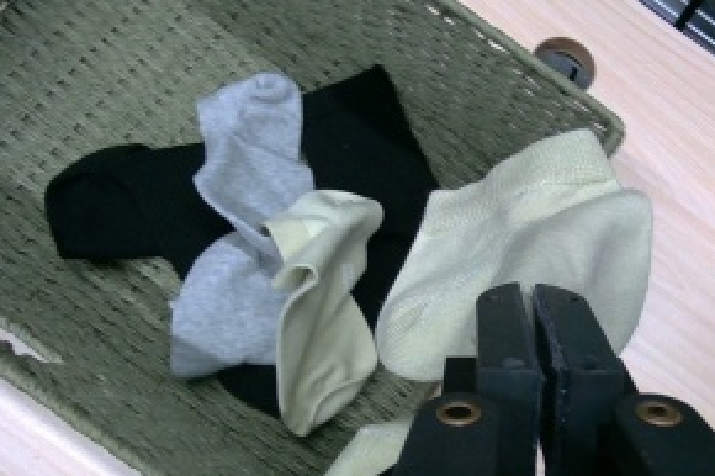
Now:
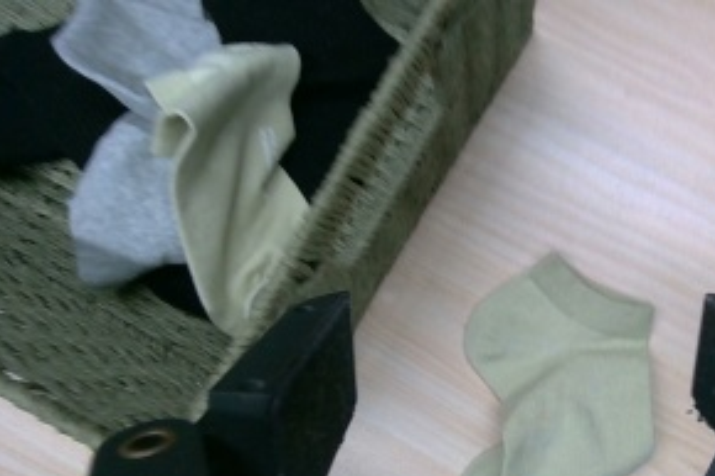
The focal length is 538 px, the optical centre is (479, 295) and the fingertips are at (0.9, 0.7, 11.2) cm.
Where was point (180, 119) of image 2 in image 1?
[308, 271]
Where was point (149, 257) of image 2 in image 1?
[232, 358]
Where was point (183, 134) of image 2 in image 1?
[306, 279]
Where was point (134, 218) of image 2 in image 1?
[228, 325]
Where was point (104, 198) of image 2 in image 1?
[206, 306]
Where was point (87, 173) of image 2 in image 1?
[192, 282]
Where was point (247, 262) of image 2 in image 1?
[314, 371]
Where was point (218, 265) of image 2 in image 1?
[296, 374]
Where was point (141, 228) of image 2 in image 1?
[233, 334]
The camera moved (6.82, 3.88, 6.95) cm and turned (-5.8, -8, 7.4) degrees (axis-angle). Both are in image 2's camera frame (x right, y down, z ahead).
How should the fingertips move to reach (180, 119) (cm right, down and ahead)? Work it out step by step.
In image 1: (308, 271)
Lens distortion: small
With the camera's turn undone = (308, 271) rotated by (5.8, 8, -7.4) degrees = (382, 235)
Disparity in x = 382 - 180 = 202 px
Pixels from centre = 382 - 479 = -97 px
Depth = (focal length * move right - pixels from centre * move ahead) / disparity = (538 * 6.82 - (-97) * 6.95) / 202 = (3669.16 - (-674.15)) / 202 = 4343.31 / 202 = 21.5 cm
Right of the camera: about -12.1 cm
Down from the camera: about -7.1 cm
From the fingertips = (right, down, depth) - fingertips = (-12.1, -7.1, 21.5) - (0.9, 0.7, 11.2) = (-13.0, -7.8, 10.3) cm
Between the fingers? no
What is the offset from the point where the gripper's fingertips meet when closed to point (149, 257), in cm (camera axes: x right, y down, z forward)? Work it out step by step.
In image 1: (232, 358)
Lens distortion: small
With the camera's turn undone = (232, 358) rotated by (5.8, 8, -7.4) degrees = (326, 326)
Disparity in x = 326 - 149 = 177 px
Pixels from centre = 326 - 479 = -153 px
Depth = (focal length * move right - pixels from centre * move ahead) / disparity = (538 * 6.82 - (-153) * 6.95) / 177 = (3669.16 - (-1063.35)) / 177 = 4732.51 / 177 = 26.7 cm
Right of the camera: about -16.6 cm
Down from the camera: about -1.9 cm
From the fingertips = (right, down, depth) - fingertips = (-16.6, -1.9, 26.7) - (0.9, 0.7, 11.2) = (-17.5, -2.6, 15.5) cm
Between the fingers? no
